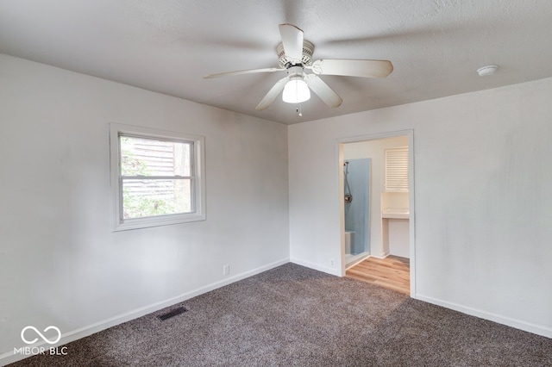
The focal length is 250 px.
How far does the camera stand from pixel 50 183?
2.20m

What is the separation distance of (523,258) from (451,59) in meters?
2.07

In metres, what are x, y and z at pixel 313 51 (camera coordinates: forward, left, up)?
(1.87, -0.28, 0.97)

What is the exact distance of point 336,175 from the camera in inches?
153

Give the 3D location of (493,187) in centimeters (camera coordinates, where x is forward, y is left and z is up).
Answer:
(264, -226, -4)

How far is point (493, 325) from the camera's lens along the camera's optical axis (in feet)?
8.44

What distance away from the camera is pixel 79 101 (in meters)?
2.35

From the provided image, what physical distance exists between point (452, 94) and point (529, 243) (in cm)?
169

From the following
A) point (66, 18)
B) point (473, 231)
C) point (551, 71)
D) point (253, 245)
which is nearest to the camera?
point (66, 18)

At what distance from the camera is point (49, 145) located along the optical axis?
2205 mm

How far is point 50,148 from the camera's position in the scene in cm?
221

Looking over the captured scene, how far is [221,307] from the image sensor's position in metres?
2.92

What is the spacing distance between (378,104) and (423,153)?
0.82 m

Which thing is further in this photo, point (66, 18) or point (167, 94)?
point (167, 94)

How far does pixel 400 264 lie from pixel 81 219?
4.58 metres

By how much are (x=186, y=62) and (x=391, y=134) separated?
2.59 meters

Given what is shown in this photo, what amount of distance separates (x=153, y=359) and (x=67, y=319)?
91cm

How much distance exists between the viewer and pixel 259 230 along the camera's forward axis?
4.02 metres

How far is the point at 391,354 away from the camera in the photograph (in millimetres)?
2133

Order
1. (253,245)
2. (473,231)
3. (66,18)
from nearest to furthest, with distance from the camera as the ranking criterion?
(66,18) → (473,231) → (253,245)

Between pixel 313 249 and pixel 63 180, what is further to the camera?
pixel 313 249

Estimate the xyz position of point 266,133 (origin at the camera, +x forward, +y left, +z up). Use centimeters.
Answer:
(413, 15, 80)

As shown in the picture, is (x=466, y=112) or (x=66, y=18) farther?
(x=466, y=112)
